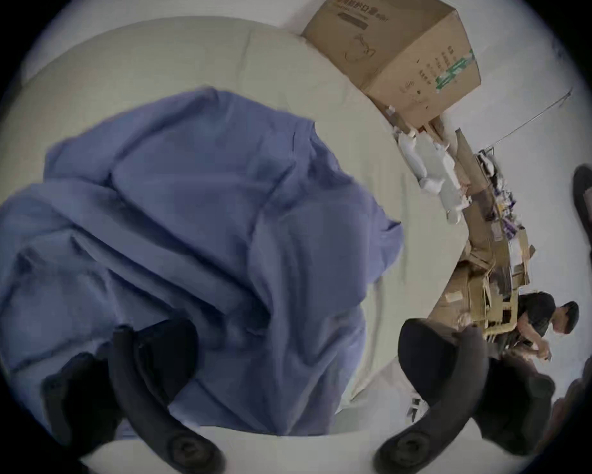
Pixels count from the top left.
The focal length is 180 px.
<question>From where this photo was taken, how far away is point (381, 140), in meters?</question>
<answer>It's 0.347 m away.</answer>
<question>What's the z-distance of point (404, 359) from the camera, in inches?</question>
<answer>The camera is 2.7 in from point (404, 359).</answer>
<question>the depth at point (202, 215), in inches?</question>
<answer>The depth is 4.6 in.</answer>
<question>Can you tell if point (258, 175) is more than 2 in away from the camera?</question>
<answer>yes</answer>
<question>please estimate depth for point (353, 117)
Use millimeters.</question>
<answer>318 mm, roughly.</answer>
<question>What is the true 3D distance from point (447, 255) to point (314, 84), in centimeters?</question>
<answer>Roughly 50.8 cm in a straight line.</answer>
